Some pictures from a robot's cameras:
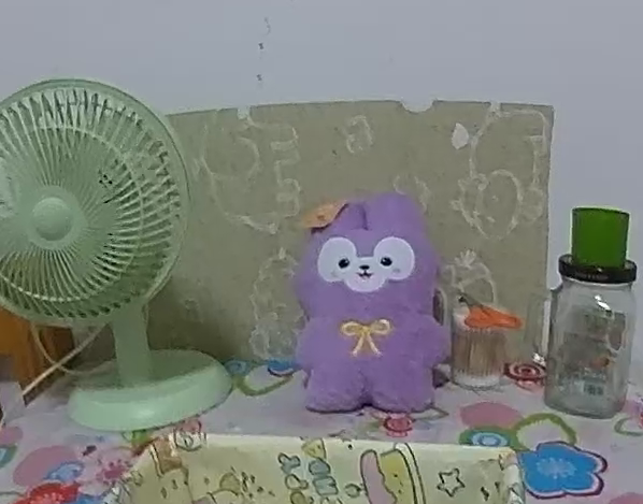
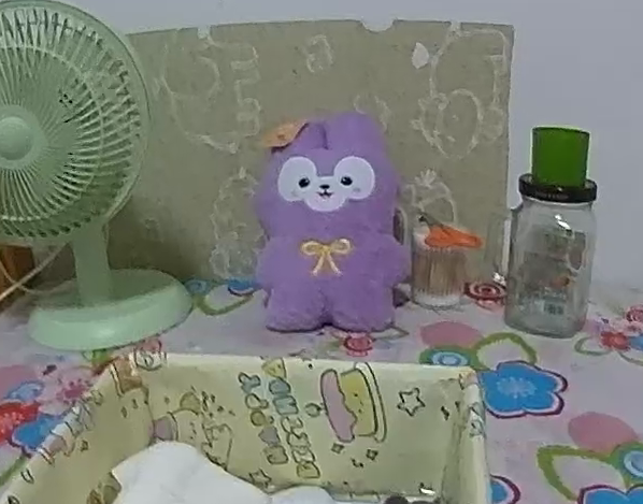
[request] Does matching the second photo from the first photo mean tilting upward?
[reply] no
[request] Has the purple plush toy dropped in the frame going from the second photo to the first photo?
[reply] yes
